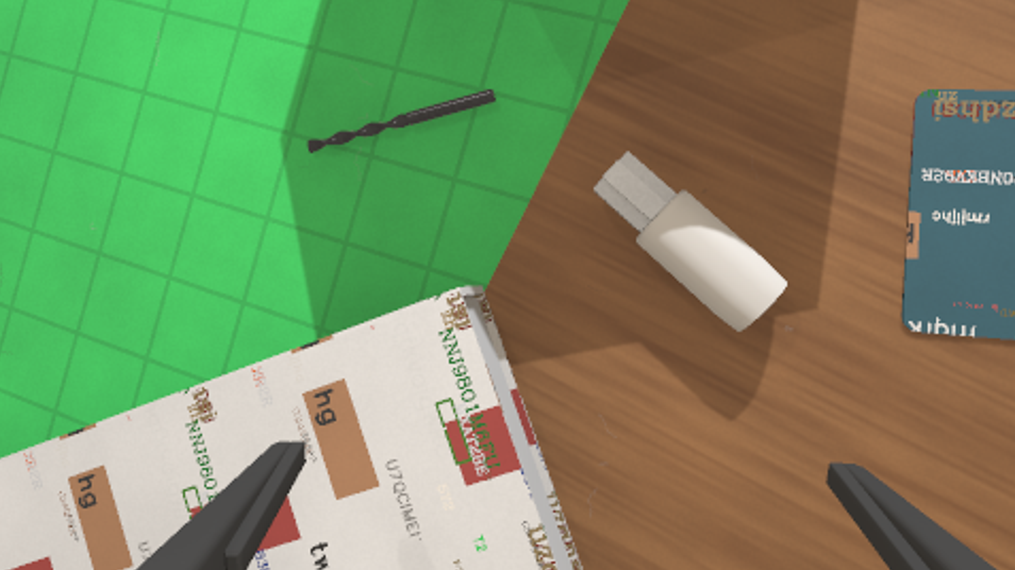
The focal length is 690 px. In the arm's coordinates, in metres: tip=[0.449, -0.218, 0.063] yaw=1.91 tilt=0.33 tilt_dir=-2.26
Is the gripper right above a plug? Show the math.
Plug: at (692, 243)
Going straight down, the gripper lands at: (583, 412)
Gap right in the image ~ 0.023 m
Gap up in the image ~ 0.042 m
Image right, in the arm's axes = (cos(yaw), sin(yaw)) = (cos(1.91), sin(1.91)) = (-0.333, 0.943)
Image up, in the arm's axes = (-sin(yaw), cos(yaw)) = (-0.943, -0.333)
Move = gap right * image right + gap up * image up = 0.023 * (-0.333, 0.943) + 0.042 * (-0.943, -0.333) = (-0.047, 0.008) m
Target = tip + move = (0.449, -0.218) + (-0.047, 0.008) = (0.402, -0.210) m
Length of the move = sqrt((-0.047)**2 + 0.008**2) = 0.048 m
Lined up (within 0.02 m)? 0.048 >= 0.02, so no
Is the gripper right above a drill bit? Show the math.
Drill bit: at (409, 118)
Going straight down, the gripper lands at: (583, 412)
Gap right in the image ~ -0.046 m
Gap up in the image ~ 0.072 m
Image right, in the arm's axes = (cos(yaw), sin(yaw)) = (cos(1.91), sin(1.91)) = (-0.333, 0.943)
Image up, in the arm's axes = (-sin(yaw), cos(yaw)) = (-0.943, -0.333)
Move = gap right * image right + gap up * image up = -0.046 * (-0.333, 0.943) + 0.072 * (-0.943, -0.333) = (-0.053, -0.067) m
Target = tip + move = (0.449, -0.218) + (-0.053, -0.067) = (0.396, -0.285) m
Length of the move = sqrt((-0.053)**2 + (-0.067)**2) = 0.085 m
Lined up (within 0.02 m)? 0.085 >= 0.02, so no
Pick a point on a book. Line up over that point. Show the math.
Book: at (341, 566)
Going straight down, the gripper lands at: (583, 412)
Gap right in the image ~ -0.051 m
Gap up in the image ~ -0.033 m
Image right, in the arm's axes = (cos(yaw), sin(yaw)) = (cos(1.91), sin(1.91)) = (-0.333, 0.943)
Image up, in the arm's axes = (-sin(yaw), cos(yaw)) = (-0.943, -0.333)
Move = gap right * image right + gap up * image up = -0.051 * (-0.333, 0.943) + (-0.033) * (-0.943, -0.333) = (0.048, -0.037) m
Target = tip + move = (0.449, -0.218) + (0.048, -0.037) = (0.497, -0.255) m
Length of the move = sqrt(0.048**2 + (-0.037)**2) = 0.061 m
Lined up before moving (within 0.02 m)? 0.061 >= 0.02, so no
